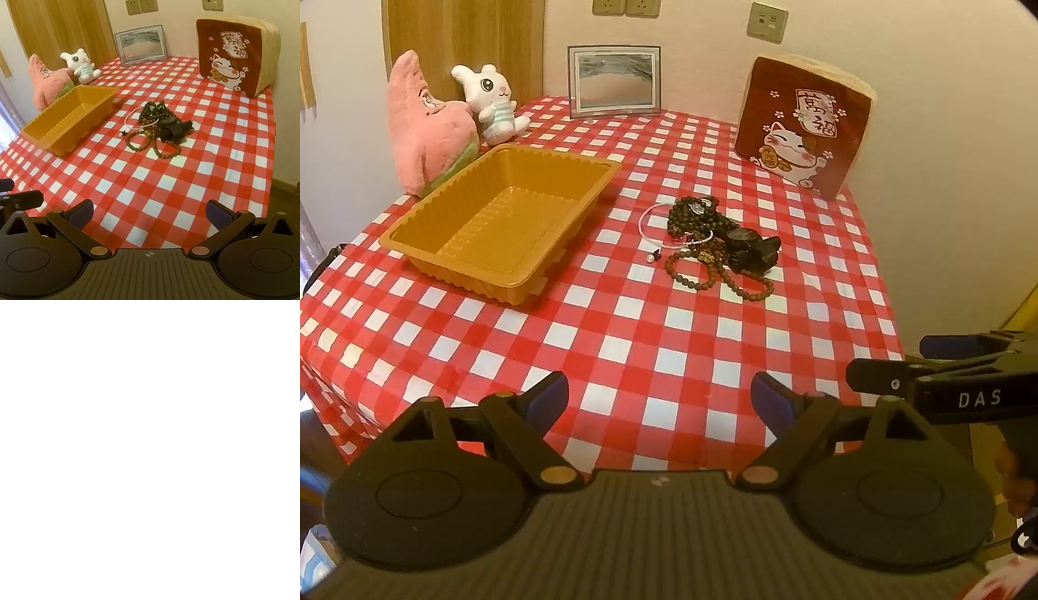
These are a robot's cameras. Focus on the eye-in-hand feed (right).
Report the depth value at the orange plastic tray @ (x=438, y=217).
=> 36.8 centimetres.
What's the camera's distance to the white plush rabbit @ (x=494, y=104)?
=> 51.7 centimetres.
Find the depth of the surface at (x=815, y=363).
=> 33.1 centimetres.
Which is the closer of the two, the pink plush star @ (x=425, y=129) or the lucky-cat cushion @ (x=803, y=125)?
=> The pink plush star.
